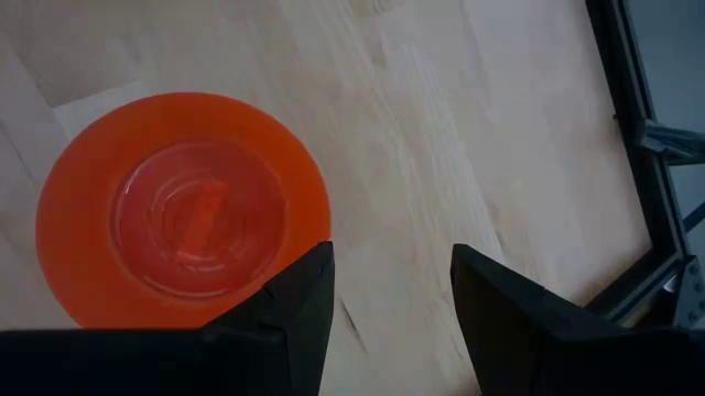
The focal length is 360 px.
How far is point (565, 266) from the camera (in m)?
0.31
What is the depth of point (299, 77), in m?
0.22
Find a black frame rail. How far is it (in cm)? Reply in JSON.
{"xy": [650, 131], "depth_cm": 31.0}
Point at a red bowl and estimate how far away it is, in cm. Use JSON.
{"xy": [181, 209], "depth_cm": 19.3}
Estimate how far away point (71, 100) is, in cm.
17.8
